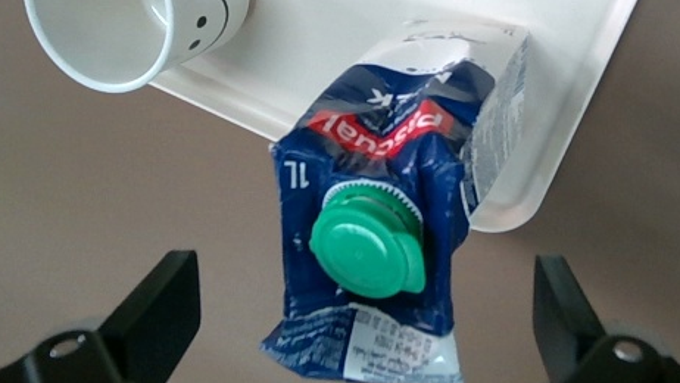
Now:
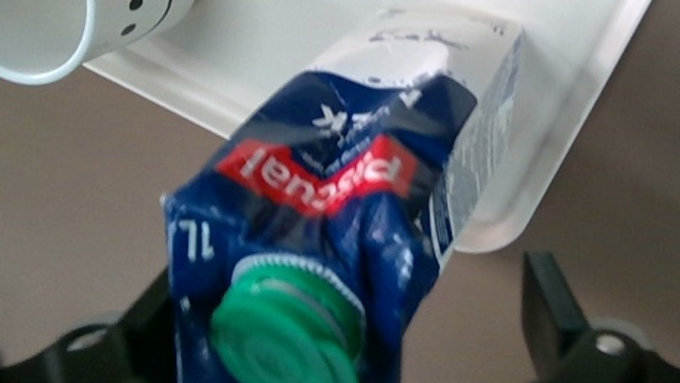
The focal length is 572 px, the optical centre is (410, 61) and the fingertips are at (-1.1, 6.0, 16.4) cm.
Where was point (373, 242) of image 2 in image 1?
[427, 167]
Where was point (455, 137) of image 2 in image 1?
[479, 109]
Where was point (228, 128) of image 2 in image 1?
[274, 132]
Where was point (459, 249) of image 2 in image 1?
[479, 229]
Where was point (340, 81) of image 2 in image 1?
[384, 71]
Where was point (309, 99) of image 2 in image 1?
[362, 84]
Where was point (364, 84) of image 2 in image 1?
[403, 73]
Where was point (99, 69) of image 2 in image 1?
[160, 85]
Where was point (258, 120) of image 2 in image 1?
[325, 98]
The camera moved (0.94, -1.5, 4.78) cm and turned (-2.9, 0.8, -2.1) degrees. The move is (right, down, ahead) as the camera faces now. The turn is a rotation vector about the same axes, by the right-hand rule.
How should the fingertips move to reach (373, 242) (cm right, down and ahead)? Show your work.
In image 1: (427, 167)
Lens distortion: small
Corrected for the turn = (427, 167) rotated by (2.9, -0.8, 2.1) degrees = (416, 138)
Shift in y = 138 - 242 = -104 px
Pixels from centre = 138 - 61 = 77 px
Depth = (focal length · move down - pixels from centre · move ahead) / shift = (572 · (-1.5) - 77 · 4.78) / (-104) = (-858 - 368.06) / (-104) = -1226.06 / (-104) = 11.8 cm
Right of the camera = (x - centre x) · depth / focal length = (373 - 410) · 11.8 / 572 = -0.8 cm
Down from the camera = (y - centre y) · depth / focal length = (242 - 61) · 11.8 / 572 = 3.7 cm
Offset = (right, down, depth) - fingertips = (-0.8, 3.7, 11.8) - (-1.1, 6.0, 16.4) = (0.3, -2.3, -4.6) cm
Would the fingertips close on that exact spot? no
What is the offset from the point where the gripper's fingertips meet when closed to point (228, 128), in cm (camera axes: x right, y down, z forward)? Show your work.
In image 1: (274, 132)
Lens distortion: small
Corrected for the turn = (274, 132) rotated by (2.9, -0.8, 2.1) degrees = (264, 98)
Shift in x = 264 - 228 = 36 px
Pixels from centre = 264 - 410 = -146 px
Depth = (focal length · move right - pixels from centre · move ahead) / shift = (572 · 0.94 - (-146) · 4.78) / 36 = (537.68 - (-697.88)) / 36 = 1235.56 / 36 = 34.3 cm
Right of the camera = (x - centre x) · depth / focal length = (228 - 410) · 34.3 / 572 = -10.9 cm
Down from the camera = (y - centre y) · depth / focal length = (128 - 61) · 34.3 / 572 = 4.0 cm
Offset = (right, down, depth) - fingertips = (-10.9, 4.0, 34.3) - (-1.1, 6.0, 16.4) = (-9.8, -2.0, 17.9) cm
Would the fingertips close on that exact spot? no
